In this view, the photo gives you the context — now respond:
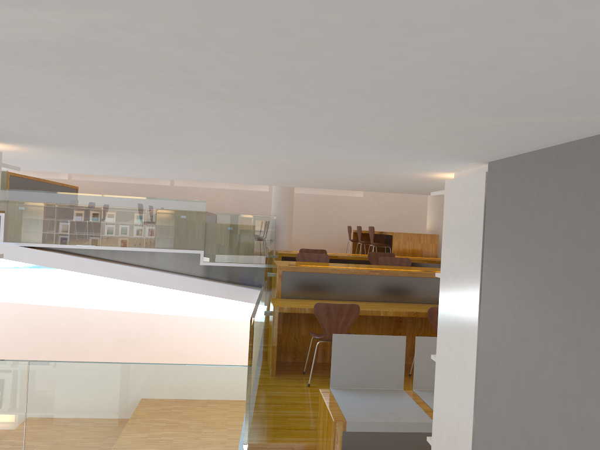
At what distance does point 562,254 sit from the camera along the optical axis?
4.13 feet

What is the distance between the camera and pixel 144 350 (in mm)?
11557

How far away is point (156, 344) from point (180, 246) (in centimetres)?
455

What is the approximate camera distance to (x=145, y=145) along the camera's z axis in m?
1.69

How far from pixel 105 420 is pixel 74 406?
19 centimetres

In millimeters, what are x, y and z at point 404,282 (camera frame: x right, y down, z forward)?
(1042, 575, 5177)

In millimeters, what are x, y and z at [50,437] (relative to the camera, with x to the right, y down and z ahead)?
(-1384, 1177, 2879)

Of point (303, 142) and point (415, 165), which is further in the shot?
point (415, 165)

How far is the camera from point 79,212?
7.65m

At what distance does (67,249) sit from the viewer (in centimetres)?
784

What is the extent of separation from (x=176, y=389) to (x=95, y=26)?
2621mm

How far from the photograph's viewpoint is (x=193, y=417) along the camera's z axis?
9.71ft

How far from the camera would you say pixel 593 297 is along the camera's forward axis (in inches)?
44.8

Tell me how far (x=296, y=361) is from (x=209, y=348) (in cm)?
713

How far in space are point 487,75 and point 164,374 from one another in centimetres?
263

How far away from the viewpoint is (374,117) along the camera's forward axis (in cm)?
110

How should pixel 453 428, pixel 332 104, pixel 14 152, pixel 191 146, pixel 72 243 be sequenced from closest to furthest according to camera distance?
pixel 332 104
pixel 191 146
pixel 453 428
pixel 14 152
pixel 72 243

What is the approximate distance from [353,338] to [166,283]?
17.2 feet

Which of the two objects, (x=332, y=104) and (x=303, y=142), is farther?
(x=303, y=142)

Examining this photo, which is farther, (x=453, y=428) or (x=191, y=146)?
(x=453, y=428)

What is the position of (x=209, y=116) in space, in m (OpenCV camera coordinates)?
(-0.21, -0.25, 1.18)

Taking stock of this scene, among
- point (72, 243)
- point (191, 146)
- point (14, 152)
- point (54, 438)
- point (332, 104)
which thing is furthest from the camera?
point (72, 243)

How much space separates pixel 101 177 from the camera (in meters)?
11.7
